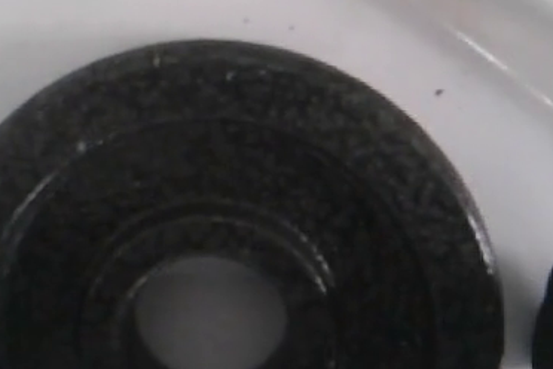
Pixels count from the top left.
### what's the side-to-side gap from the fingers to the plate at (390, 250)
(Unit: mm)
23 mm to the right, more or less.

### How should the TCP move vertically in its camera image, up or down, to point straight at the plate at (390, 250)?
That's a move up.

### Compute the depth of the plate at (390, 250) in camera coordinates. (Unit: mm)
That's 117 mm.

